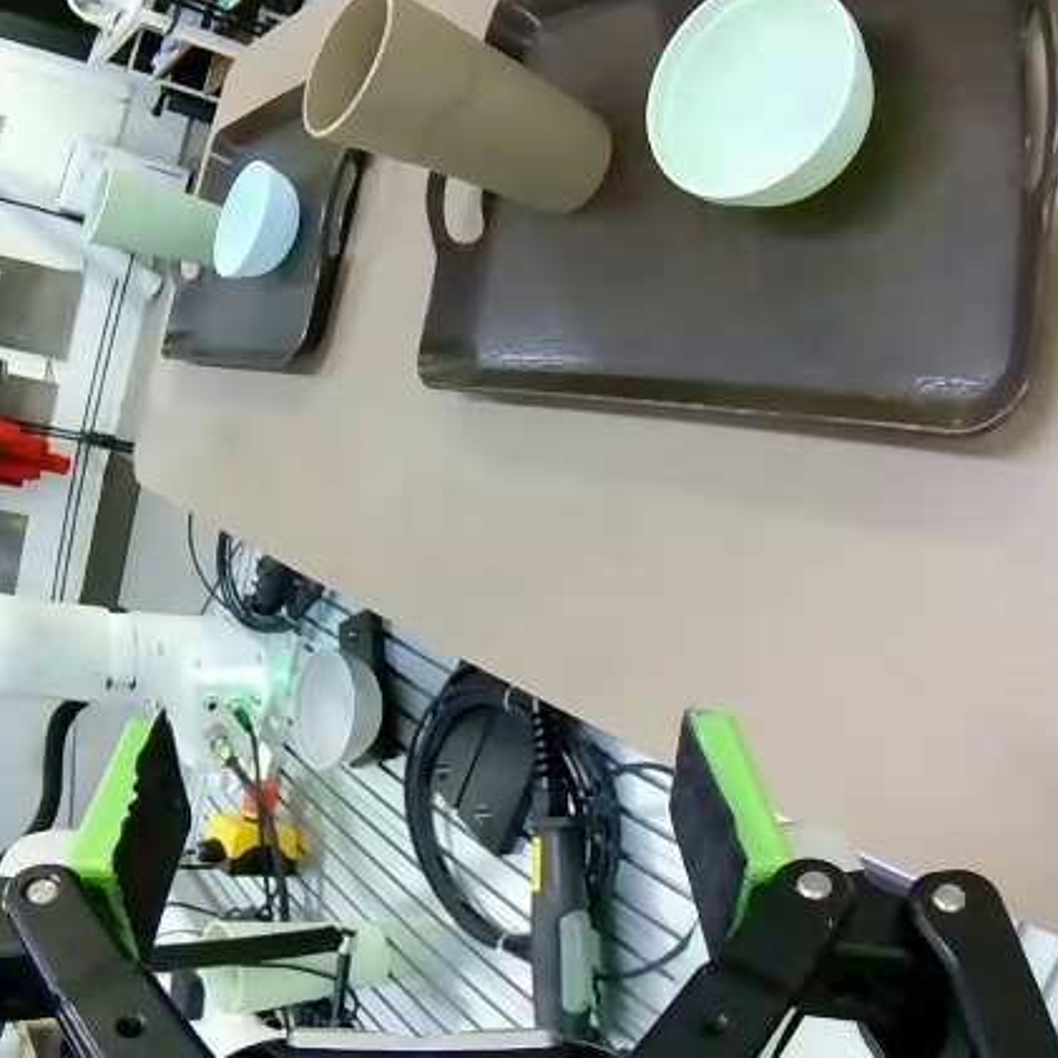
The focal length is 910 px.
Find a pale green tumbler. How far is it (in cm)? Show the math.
Position in the image: (147, 217)
Edges: (145, 256), (163, 182)
Apparent span = sqrt((163 - 145)^2 + (256 - 182)^2) = 76 px
Real span: about 8.0 cm
Distance from the camera = focal length * real span / apparent span = 910 * 8.0 / 76 = 95.8 cm
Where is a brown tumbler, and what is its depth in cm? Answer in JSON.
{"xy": [405, 89], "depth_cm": 41.6}
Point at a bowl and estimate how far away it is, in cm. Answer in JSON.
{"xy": [762, 91], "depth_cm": 37.3}
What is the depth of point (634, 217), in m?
0.479
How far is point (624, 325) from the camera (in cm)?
47.5
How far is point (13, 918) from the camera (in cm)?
9.0
